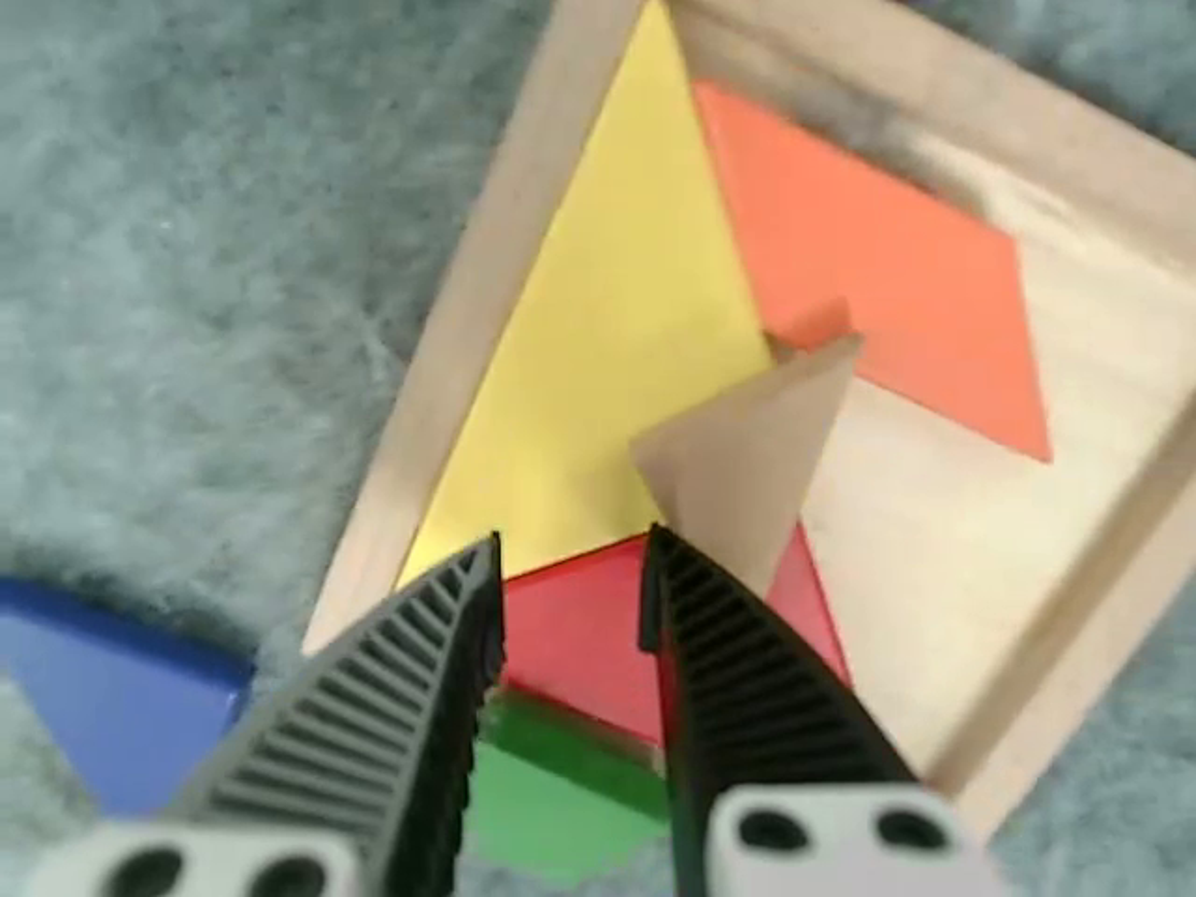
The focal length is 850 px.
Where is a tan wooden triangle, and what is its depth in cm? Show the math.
Position in the image: (750, 468)
Edges: (676, 413), (817, 468)
Size in the image = √((817 - 676)² + (468 - 413)²) = 151 px
Actual size ≈ 1.9 cm
Depth = focal length × actual size / size in the image = 850 × 1.9 / 151 = 10.7 cm
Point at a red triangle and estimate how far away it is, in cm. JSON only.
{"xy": [582, 636], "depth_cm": 12.1}
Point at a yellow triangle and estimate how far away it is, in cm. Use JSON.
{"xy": [598, 355], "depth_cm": 10.9}
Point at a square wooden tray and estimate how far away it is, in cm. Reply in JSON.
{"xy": [494, 245], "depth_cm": 10.7}
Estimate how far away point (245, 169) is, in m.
0.111
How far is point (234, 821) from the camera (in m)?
0.074
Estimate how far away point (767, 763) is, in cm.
8.1
